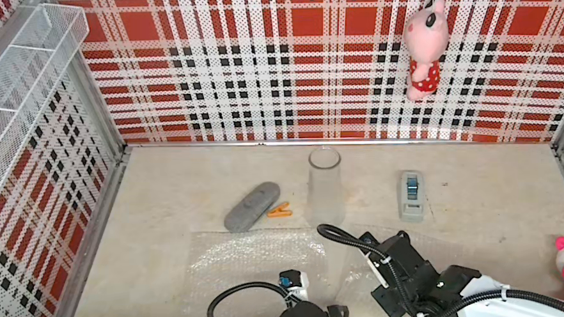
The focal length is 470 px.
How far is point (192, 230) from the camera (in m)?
1.073
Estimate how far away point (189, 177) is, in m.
1.193
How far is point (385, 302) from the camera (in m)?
0.794
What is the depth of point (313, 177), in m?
0.976
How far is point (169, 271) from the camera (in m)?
0.990
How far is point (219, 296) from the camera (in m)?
0.784
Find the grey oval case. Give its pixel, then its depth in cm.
(249, 211), 106.1 cm
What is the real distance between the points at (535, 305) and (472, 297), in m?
0.076
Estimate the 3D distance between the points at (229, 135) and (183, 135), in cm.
12.1
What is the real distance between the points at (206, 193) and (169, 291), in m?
0.263
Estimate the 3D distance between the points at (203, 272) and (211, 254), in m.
0.045
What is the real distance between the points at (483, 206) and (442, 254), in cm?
18.3
